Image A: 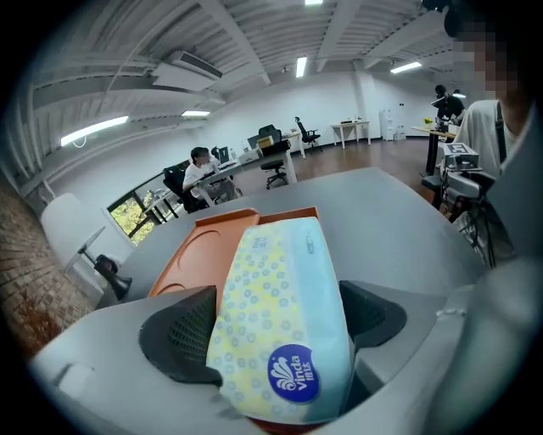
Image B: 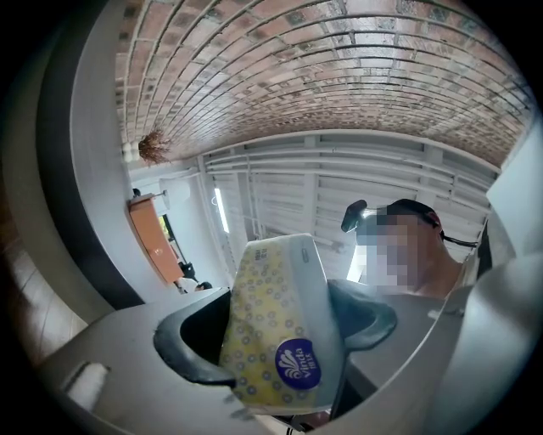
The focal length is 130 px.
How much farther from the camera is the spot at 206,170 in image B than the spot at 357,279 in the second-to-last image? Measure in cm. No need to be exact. 281 cm
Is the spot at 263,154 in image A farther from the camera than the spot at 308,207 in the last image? No
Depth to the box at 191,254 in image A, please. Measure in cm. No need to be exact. 16 cm
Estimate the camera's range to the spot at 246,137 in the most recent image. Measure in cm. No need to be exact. 158 cm
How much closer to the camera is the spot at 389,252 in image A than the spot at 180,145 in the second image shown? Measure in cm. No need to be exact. 119 cm
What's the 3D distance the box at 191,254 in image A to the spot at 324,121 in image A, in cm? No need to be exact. 434 cm
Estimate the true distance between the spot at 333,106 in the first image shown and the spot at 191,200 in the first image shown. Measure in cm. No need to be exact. 422 cm
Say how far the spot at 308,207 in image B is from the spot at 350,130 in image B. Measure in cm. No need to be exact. 131 cm
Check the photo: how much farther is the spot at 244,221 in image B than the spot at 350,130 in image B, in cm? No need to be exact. 203 cm
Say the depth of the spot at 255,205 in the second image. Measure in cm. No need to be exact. 277 cm
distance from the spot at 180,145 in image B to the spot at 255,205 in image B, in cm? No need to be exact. 180 cm
